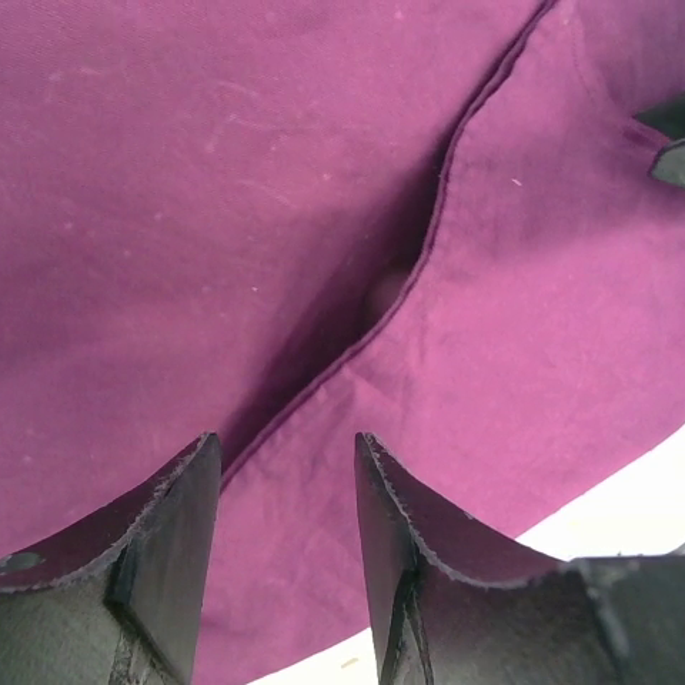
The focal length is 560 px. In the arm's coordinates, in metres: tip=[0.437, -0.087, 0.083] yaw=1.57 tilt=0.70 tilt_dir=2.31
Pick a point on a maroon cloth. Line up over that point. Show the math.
Maroon cloth: pixel (133, 210)
Going straight down, the gripper lands at: (195, 353)
Gap right in the image ≈ -0.017 m
Gap up in the image ≈ 0.052 m
Image right, in the arm's axes = (cos(yaw), sin(yaw)) = (cos(1.57), sin(1.57)) = (0.001, 1.000)
Image up, in the arm's axes = (-sin(yaw), cos(yaw)) = (-1.000, 0.001)
Move = gap right · image right + gap up · image up = -0.017 · (0.001, 1.000) + 0.052 · (-1.000, 0.001) = (-0.052, -0.017) m
New position = tip + move = (0.437, -0.087) + (-0.052, -0.017) = (0.385, -0.104) m
Distance to move = √((-0.052)² + (-0.017)²) = 0.055 m
Lined up before moving (within 0.02 m)? 0.055 ≥ 0.02, so no
